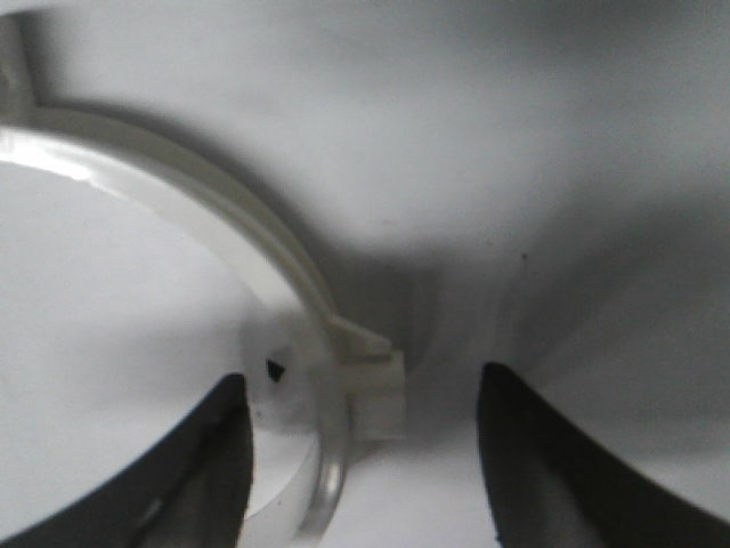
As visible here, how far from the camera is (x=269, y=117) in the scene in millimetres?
113

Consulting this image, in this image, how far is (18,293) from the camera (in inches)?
4.95

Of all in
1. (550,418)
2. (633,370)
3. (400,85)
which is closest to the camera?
(550,418)

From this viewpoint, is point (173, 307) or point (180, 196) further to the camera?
point (173, 307)

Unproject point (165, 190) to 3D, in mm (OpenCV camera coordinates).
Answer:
(-34, -12, 97)

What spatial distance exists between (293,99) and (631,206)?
0.246 ft

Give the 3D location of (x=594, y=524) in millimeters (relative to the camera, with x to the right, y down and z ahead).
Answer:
(26, 30, 64)

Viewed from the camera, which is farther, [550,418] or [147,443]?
[147,443]

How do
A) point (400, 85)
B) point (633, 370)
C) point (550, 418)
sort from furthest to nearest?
point (633, 370) > point (400, 85) > point (550, 418)

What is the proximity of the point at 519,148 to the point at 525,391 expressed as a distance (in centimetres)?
4.9

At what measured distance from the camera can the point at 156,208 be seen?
3.87 inches

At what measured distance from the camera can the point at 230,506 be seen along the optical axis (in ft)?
0.31

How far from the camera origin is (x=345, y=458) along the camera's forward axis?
117 millimetres

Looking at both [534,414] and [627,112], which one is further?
[627,112]

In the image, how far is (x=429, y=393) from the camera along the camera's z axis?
138mm

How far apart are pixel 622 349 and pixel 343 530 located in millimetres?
86

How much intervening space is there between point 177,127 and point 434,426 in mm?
92

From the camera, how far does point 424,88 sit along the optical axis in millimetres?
112

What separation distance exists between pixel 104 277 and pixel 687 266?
0.426 ft

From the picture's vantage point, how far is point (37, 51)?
0.11 meters

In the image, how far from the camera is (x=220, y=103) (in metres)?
0.11

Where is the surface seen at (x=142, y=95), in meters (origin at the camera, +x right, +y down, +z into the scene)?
(-0.043, -0.032, 0.111)

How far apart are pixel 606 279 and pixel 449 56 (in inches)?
2.39
